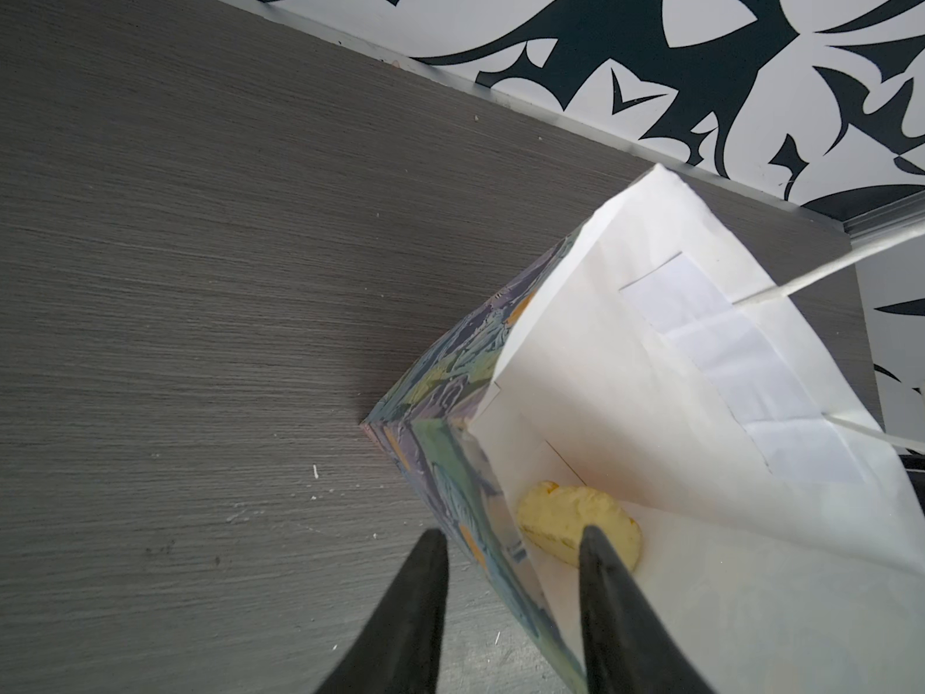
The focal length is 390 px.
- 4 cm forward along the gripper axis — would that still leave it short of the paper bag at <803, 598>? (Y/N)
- Y.
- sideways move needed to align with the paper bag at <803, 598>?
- 14.7 cm right or so.
